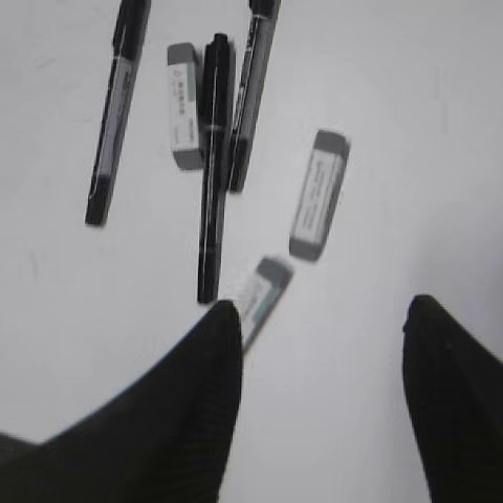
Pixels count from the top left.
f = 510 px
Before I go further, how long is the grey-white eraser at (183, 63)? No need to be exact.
About 6 centimeters

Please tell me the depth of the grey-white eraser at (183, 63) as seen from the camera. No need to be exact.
About 26 centimeters

